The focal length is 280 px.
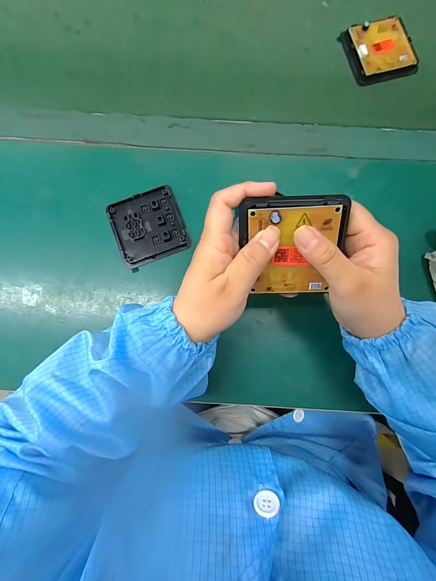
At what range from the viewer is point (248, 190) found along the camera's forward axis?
0.673 feet

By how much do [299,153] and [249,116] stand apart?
79mm

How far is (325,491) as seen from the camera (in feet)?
0.77

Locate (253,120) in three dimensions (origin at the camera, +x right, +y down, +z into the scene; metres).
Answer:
(0.044, -0.211, 0.345)

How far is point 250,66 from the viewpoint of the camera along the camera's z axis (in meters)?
0.36

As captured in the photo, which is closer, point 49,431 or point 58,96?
point 49,431

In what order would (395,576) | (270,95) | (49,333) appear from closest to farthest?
(395,576) → (49,333) → (270,95)

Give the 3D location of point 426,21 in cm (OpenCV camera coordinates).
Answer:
(27.6, -35.6, 36.8)

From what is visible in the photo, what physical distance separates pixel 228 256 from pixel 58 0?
0.45 m

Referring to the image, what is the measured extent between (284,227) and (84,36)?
40.0cm

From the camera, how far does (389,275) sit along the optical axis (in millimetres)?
208

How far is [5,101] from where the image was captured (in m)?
0.35

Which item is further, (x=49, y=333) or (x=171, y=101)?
(x=171, y=101)

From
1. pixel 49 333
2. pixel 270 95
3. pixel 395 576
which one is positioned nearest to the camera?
pixel 395 576

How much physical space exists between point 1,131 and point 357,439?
657 mm

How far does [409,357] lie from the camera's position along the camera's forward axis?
219mm

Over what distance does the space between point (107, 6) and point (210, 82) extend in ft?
0.58

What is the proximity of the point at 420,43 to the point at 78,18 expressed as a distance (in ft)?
1.49

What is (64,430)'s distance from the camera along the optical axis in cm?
23.5

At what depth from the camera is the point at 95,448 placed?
0.24 m

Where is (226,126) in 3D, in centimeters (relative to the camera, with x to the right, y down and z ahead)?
(1.1, -20.4, 34.5)

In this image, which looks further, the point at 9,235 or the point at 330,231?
the point at 9,235

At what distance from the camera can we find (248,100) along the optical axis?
0.35 metres
